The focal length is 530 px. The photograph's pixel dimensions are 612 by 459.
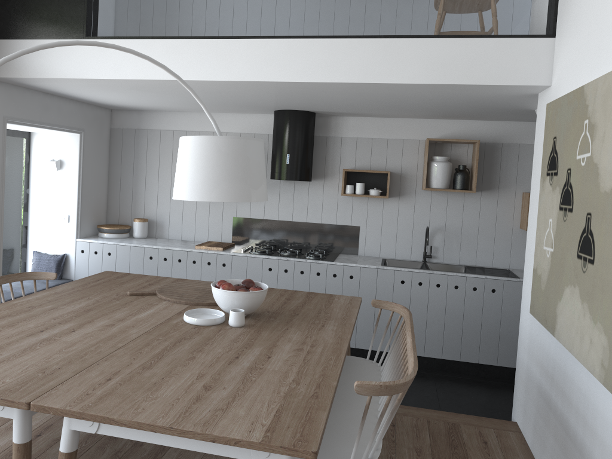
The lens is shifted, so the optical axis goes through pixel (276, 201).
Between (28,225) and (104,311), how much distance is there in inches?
128

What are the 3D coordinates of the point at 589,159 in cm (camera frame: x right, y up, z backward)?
(137, 18, -230)

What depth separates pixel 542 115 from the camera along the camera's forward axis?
3.35 m

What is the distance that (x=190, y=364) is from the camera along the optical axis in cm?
211

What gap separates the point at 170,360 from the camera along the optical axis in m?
2.14

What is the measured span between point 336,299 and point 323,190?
217cm

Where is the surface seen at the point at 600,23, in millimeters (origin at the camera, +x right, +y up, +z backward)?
(1504, 822, -2445)

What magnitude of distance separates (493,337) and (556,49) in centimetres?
254

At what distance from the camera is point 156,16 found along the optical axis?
150 inches

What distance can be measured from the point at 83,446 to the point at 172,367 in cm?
122

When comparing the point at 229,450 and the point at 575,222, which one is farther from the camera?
the point at 575,222

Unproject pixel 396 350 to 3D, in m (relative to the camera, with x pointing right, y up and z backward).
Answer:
(0.63, -0.78, -2.74)

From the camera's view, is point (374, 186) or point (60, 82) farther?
point (374, 186)

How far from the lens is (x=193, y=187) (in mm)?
2324

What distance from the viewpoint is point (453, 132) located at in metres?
5.13

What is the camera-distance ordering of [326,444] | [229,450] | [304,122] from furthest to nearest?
[304,122] → [326,444] → [229,450]

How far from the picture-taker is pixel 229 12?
3.69 metres

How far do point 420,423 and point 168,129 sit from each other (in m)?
3.89

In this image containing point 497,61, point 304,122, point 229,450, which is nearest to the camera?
point 229,450

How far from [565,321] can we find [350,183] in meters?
3.04

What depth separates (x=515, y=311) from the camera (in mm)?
4524

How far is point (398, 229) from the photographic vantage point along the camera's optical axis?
5.27 metres

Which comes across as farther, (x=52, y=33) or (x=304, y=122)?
(x=304, y=122)
